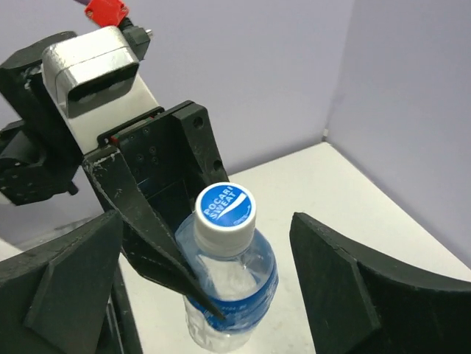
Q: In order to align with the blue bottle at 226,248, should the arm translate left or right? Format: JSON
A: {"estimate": "right"}
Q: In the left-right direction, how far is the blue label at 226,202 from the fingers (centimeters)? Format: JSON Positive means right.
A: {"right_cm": 1}
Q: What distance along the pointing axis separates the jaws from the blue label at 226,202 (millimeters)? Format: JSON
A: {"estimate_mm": 8}
